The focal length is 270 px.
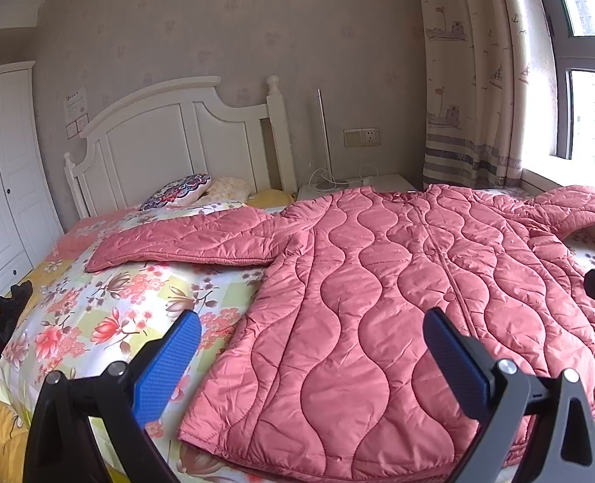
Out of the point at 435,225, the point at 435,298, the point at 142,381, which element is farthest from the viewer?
the point at 435,225

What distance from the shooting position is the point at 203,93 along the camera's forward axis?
3.677 ft

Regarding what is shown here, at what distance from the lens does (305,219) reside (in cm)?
51.0

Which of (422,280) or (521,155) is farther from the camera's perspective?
(521,155)

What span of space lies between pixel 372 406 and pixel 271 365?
0.106 metres

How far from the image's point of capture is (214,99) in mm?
1135

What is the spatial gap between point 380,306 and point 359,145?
1.103 meters

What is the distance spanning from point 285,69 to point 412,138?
707 mm

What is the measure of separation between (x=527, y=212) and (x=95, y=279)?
0.844m

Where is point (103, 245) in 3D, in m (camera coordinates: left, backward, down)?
(0.422, -0.470, 0.010)

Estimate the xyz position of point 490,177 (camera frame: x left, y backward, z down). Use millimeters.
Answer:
(-652, -721, -217)

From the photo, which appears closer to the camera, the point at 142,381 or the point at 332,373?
the point at 142,381

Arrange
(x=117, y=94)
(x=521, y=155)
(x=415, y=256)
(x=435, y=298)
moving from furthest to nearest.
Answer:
1. (x=117, y=94)
2. (x=521, y=155)
3. (x=415, y=256)
4. (x=435, y=298)

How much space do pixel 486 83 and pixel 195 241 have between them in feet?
3.073

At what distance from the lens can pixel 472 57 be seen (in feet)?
2.016

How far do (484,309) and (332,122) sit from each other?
1.145 m

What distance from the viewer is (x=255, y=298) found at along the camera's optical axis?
0.349 meters

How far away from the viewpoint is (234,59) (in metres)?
1.065

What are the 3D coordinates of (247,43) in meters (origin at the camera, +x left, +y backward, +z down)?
(0.259, -1.023, -0.954)

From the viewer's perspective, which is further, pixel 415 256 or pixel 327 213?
pixel 327 213

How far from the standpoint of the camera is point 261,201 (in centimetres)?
118.0

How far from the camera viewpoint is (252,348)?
10.62 inches

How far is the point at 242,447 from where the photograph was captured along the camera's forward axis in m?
0.169
